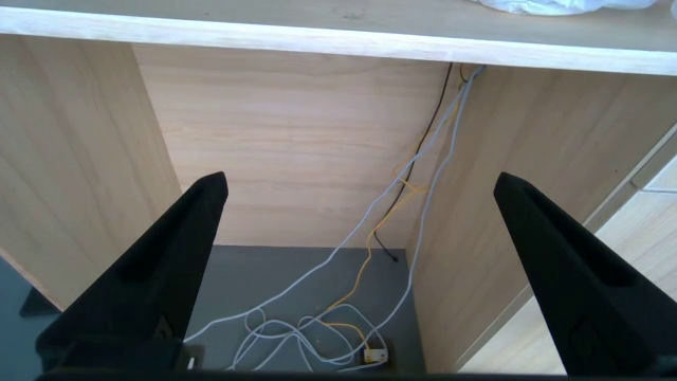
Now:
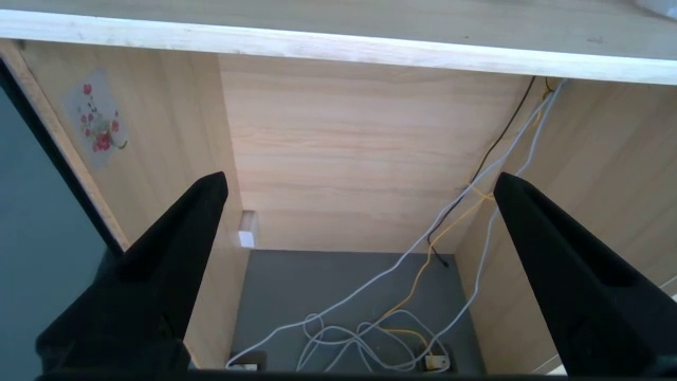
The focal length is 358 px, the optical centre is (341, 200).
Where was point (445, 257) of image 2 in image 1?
[394, 252]
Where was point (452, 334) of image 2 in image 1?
[393, 328]
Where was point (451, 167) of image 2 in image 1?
[385, 161]
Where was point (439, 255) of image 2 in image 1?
[387, 250]
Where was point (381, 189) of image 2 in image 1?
[320, 183]
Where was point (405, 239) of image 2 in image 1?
[354, 234]
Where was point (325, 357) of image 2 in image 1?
[263, 350]
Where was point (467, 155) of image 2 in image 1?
[399, 148]
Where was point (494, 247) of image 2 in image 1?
[431, 240]
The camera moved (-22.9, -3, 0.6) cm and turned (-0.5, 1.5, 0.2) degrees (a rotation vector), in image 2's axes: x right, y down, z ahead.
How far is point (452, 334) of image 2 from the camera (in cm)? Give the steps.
Match in image 1: (393, 328)
Lens distortion: small
Without the rotation = (393, 328) rotated by (0.5, -1.5, -0.2) degrees = (384, 324)
Parallax in x = 384 - 452 = -68 px
Pixels from centre = 384 - 341 = 43 px
Depth = (focal length * move right - pixels from centre * move ahead) / parallax = (358 * (-22.9) - 43 * 0.6) / (-68) = (-8198.2 - 25.8) / (-68) = -8224 / (-68) = 120.9 cm
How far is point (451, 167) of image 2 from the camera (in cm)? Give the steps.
Match in image 1: (385, 161)
Lens distortion: small
Without the rotation = (385, 161) rotated by (0.5, -1.5, -0.2) degrees = (375, 158)
Parallax in x = 375 - 451 = -76 px
Pixels from centre = 375 - 341 = 34 px
Depth = (focal length * move right - pixels from centre * move ahead) / parallax = (358 * (-22.9) - 34 * 0.6) / (-76) = (-8198.2 - 20.4) / (-76) = -8218.6 / (-76) = 108.1 cm
